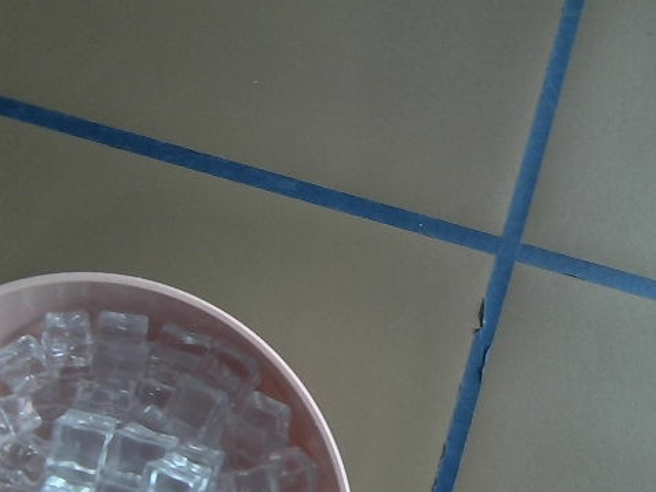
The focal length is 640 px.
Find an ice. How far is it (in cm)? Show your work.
Location: (21, 363)
Edges: (11, 344), (35, 388)
Size in the image = √((35 - 11)² + (388 - 344)²) = 50 px
Real size ≈ 2.2 cm
Distance from the camera = focal length · real size / size in the image = 640 · 2.2 / 50 = 28.2 cm
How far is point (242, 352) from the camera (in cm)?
28.0
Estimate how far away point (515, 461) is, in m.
0.327
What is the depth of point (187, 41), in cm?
33.9
